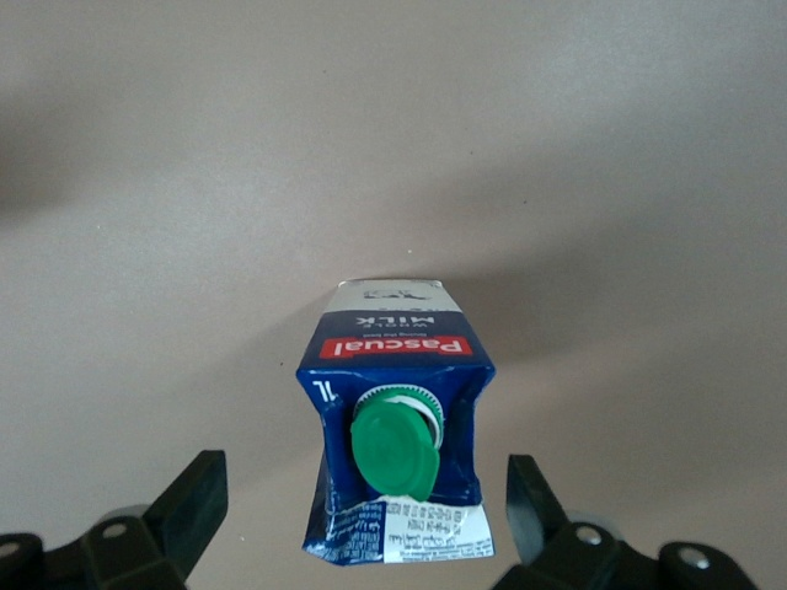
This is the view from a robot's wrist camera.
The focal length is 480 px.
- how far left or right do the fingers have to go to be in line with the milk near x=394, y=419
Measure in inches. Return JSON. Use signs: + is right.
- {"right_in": 0.4}
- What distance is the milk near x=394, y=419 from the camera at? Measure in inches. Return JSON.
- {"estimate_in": 6.0}
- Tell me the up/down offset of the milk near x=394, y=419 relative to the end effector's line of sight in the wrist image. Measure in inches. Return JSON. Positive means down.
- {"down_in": -1.0}
